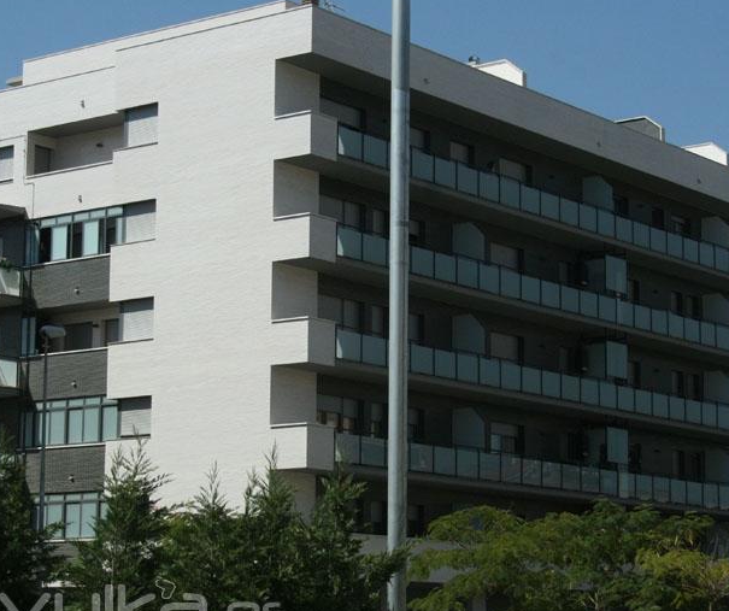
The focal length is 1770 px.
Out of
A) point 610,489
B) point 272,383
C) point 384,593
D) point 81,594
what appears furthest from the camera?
point 610,489

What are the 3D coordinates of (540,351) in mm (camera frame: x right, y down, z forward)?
(5824, 1516, 58532)

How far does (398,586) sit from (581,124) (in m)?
35.8

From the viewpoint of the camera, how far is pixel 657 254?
61.6 m

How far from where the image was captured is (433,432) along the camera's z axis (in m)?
54.0

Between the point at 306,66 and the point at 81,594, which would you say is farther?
the point at 306,66

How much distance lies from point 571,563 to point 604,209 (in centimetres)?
1678

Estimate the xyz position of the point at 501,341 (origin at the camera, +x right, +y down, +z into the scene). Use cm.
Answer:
(443, 116, 5698)

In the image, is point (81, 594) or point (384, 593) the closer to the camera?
point (81, 594)

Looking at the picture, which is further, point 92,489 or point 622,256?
point 622,256

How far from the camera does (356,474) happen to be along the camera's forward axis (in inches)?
1924

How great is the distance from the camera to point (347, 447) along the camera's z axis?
1908 inches

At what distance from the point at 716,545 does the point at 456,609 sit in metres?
17.2

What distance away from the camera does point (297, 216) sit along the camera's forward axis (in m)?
48.4

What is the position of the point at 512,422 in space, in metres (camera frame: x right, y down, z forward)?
(4.78, 3.77, 57.04)

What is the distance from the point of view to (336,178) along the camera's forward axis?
168 feet

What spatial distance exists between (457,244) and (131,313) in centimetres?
1062

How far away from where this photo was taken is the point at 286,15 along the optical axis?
49.3 m

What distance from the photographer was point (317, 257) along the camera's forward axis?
4830cm

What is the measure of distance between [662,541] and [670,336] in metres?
16.0

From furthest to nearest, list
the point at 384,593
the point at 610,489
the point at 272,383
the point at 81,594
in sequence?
the point at 610,489
the point at 272,383
the point at 384,593
the point at 81,594

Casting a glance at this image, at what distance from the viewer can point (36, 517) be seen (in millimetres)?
51155

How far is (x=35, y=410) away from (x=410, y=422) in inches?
444
